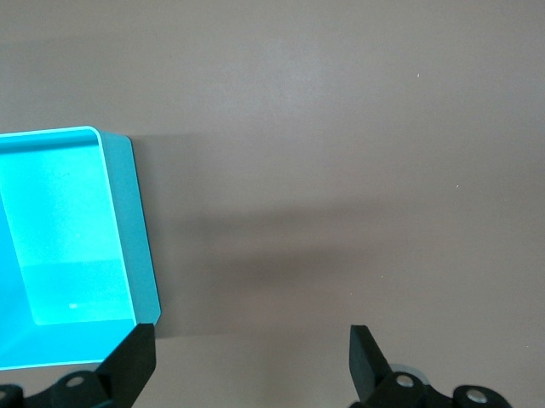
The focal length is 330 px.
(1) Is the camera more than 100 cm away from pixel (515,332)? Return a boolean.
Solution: false
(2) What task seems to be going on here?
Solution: Unclear; perhaps approaching the blue container
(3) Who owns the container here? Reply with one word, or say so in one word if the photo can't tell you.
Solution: Unknown
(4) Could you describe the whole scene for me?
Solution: A bright blue, open container sits at the left edge of a plain grey-brown surface, with nothing visible inside it. Two black gripper fingers reach in from the bottom of the view, and soft shadows fall across the otherwise bare surface.
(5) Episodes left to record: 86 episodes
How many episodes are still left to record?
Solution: 86 episodes
